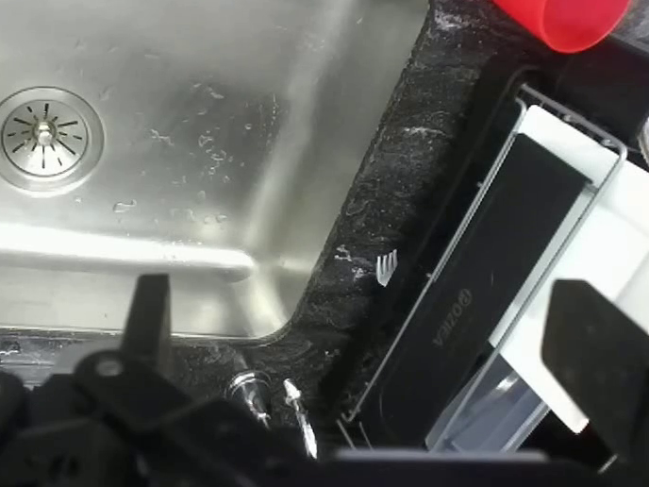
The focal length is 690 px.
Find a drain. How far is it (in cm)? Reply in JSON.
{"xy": [43, 139], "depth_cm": 70.3}
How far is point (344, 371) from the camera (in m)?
0.81
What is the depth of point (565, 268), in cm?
54.6
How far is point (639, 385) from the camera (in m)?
0.13
